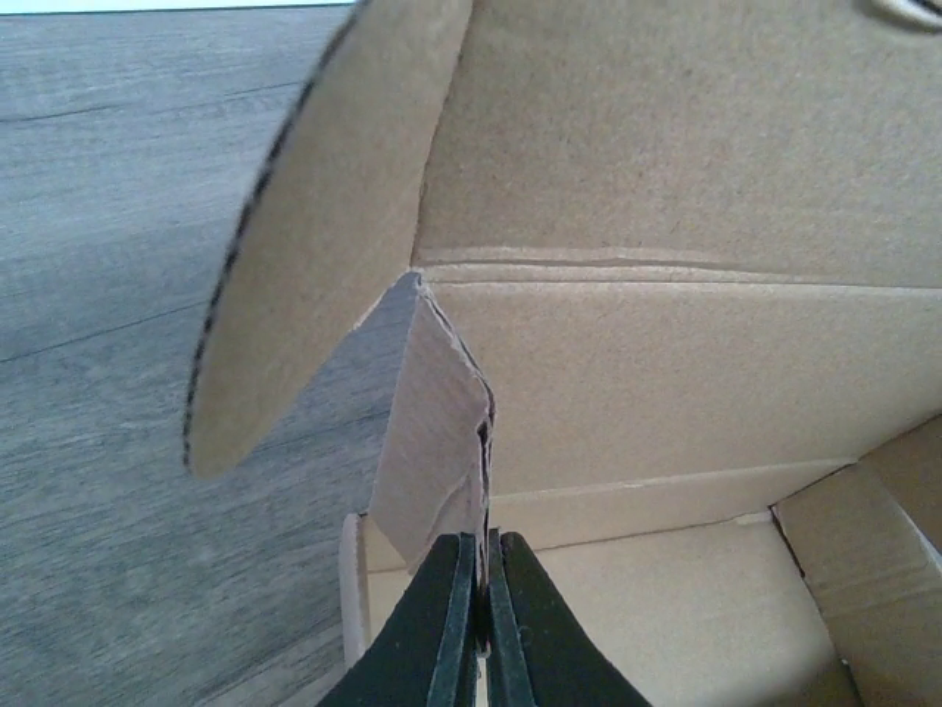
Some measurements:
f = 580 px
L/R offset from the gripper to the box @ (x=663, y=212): right: 1 inch
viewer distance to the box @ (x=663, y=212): 3 inches
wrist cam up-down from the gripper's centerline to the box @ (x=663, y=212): up: 2 inches
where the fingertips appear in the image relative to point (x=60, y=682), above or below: above
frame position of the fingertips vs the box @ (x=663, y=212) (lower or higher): lower
